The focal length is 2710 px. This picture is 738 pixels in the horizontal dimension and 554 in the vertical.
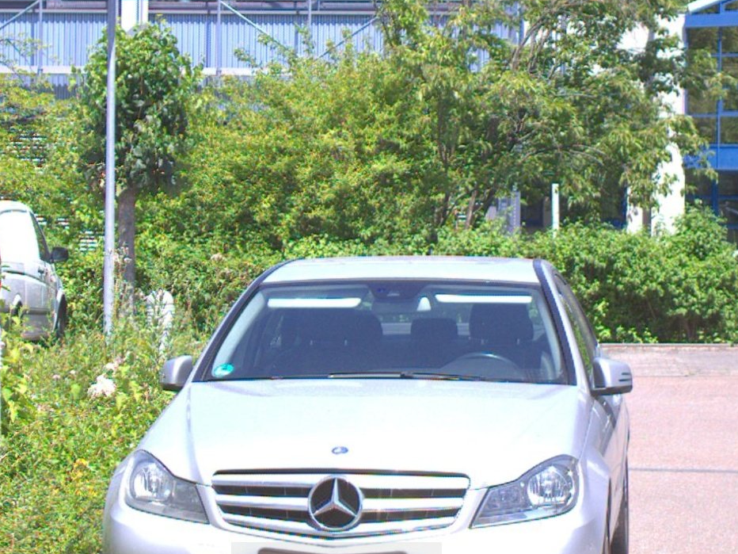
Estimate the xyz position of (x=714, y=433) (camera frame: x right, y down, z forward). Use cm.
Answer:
(272, 122, 2159)

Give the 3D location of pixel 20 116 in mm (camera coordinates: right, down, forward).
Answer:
(-5178, -2373, 40100)

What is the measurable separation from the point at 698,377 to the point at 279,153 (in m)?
8.73

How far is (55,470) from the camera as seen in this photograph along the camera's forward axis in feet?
36.8

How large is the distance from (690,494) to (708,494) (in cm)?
13

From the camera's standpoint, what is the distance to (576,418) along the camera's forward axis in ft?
32.0

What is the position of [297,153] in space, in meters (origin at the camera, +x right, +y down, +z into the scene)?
(-0.94, -1.60, 35.41)

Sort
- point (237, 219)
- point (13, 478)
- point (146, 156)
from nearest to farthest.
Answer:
point (13, 478), point (146, 156), point (237, 219)

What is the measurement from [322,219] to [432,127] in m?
1.87

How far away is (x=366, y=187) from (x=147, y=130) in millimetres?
4008

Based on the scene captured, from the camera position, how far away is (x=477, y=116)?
34408 millimetres

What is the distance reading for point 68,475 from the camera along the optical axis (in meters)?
11.1

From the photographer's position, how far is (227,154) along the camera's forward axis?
120ft

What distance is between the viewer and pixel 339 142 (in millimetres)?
34959

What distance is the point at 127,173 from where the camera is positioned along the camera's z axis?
103ft

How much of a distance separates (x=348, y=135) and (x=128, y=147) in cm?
448

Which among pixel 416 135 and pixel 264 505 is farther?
pixel 416 135

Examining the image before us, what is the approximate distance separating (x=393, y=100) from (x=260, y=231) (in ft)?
9.61

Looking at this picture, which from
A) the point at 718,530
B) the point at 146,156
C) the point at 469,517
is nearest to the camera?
the point at 469,517

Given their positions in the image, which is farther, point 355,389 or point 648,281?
point 648,281

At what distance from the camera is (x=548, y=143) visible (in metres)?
37.4

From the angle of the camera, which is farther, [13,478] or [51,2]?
[51,2]

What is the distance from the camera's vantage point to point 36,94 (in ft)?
129
